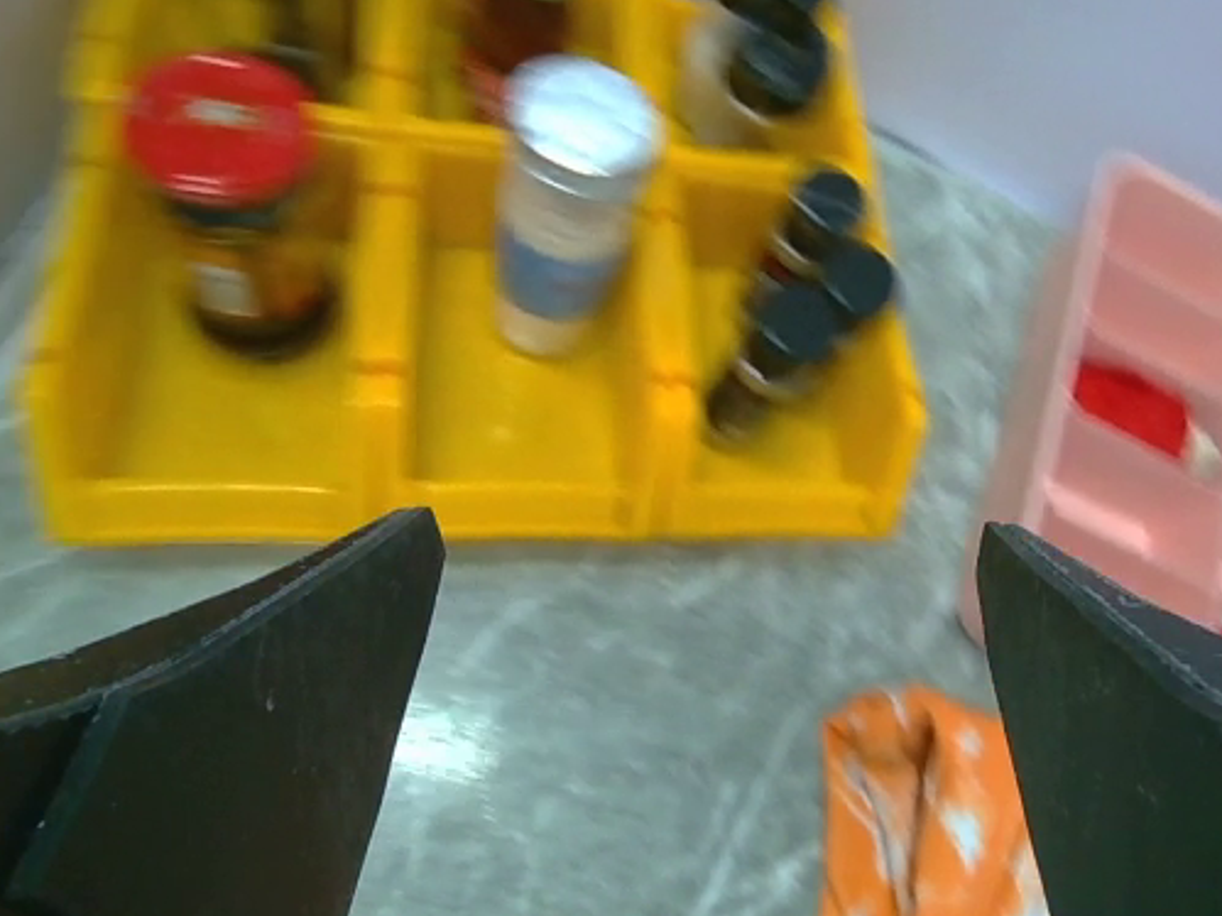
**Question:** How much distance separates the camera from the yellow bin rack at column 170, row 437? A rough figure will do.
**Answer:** It's roughly 42cm from the lens.

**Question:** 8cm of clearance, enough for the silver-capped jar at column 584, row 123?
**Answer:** yes

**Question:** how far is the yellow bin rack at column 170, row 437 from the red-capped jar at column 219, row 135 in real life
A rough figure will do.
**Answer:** About 15cm, straight-line.

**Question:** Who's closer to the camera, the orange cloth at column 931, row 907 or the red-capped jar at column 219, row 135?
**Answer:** Closer: the red-capped jar

